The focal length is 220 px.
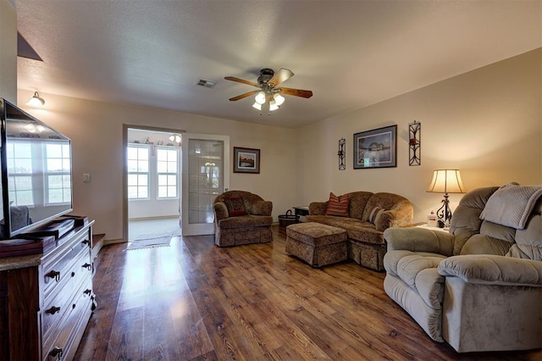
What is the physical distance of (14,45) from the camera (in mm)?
1596

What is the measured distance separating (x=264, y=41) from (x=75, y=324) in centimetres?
268

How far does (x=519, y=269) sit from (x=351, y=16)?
2135mm

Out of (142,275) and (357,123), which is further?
(357,123)

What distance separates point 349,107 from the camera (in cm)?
399

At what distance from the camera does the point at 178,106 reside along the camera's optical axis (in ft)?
13.0

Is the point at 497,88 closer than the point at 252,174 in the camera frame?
Yes

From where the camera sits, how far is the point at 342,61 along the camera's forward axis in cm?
241

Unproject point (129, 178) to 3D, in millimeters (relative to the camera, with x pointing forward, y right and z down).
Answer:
(6426, -4197, -63)

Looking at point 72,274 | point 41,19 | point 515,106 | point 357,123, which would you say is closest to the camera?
point 72,274

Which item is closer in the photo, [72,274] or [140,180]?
[72,274]

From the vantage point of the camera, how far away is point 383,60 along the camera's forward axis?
239 centimetres

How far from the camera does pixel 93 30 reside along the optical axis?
1.91m

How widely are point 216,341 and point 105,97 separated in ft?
13.1

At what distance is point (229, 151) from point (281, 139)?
60.1 inches

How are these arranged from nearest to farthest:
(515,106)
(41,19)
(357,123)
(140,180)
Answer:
(41,19), (515,106), (357,123), (140,180)

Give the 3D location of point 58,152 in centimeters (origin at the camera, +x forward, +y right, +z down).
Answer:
(171, -169, -22)

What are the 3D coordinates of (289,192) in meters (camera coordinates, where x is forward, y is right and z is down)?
(5.75, 0.49, 0.33)

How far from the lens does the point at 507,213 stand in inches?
70.4

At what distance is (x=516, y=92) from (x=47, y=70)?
17.7 ft

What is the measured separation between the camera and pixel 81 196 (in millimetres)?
3660

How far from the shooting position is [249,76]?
8.96 ft

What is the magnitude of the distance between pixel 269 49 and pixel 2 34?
6.44ft
